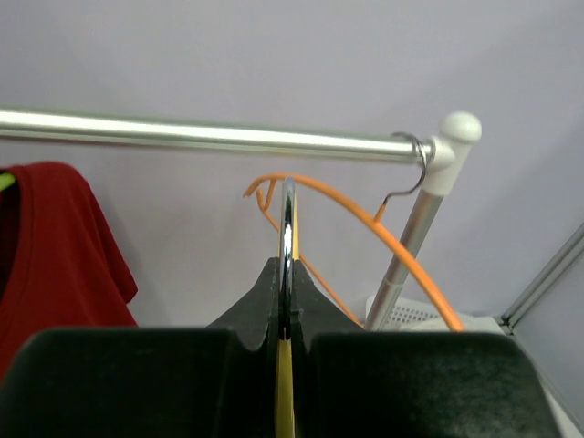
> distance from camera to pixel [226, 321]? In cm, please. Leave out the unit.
8
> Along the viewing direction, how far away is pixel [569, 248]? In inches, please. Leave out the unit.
31
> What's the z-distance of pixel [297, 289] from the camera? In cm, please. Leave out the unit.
11
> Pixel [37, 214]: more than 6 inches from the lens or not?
Yes
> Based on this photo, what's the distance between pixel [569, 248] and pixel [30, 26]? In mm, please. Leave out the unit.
1011
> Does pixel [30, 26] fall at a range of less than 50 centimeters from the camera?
Yes
